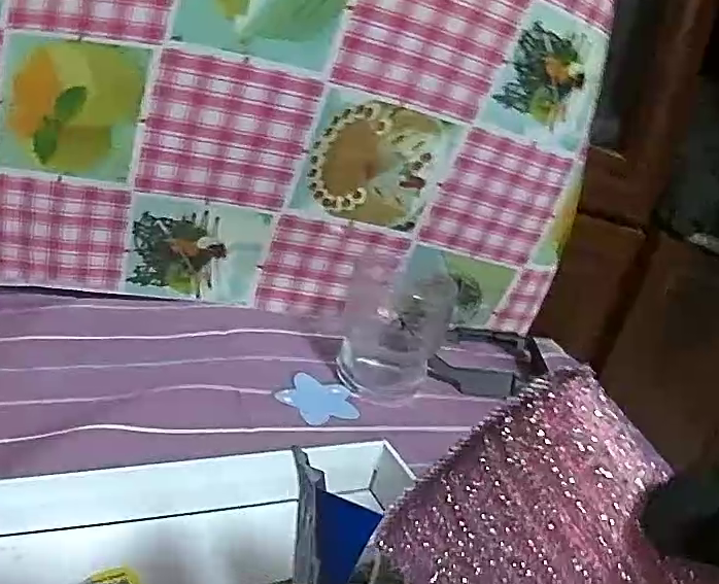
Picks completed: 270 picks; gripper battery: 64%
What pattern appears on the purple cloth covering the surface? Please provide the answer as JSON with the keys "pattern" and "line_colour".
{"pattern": "stripes", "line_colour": "white"}
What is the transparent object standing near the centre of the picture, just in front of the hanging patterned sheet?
It is a clear drinking glass.
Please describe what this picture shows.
The picture shows a striped purple cloth surface holding a clear glass, a light blue flower-like or star-like shape, a white box-like container and a glittery pink item, with a food-themed checked sheet behind them and dark brown wooden furniture to the right.
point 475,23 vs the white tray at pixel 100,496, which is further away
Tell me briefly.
The farther one is point 475,23.
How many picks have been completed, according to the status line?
270 picks
